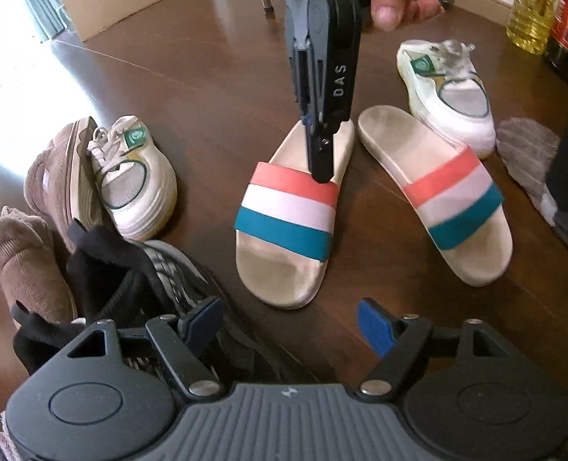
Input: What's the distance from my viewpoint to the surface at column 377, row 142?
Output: about 29.8 cm
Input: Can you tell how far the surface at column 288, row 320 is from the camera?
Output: about 25.0 cm
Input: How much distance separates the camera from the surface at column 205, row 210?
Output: about 32.3 cm
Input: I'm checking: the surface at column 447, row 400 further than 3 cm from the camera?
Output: yes
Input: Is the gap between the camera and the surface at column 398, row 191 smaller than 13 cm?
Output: no
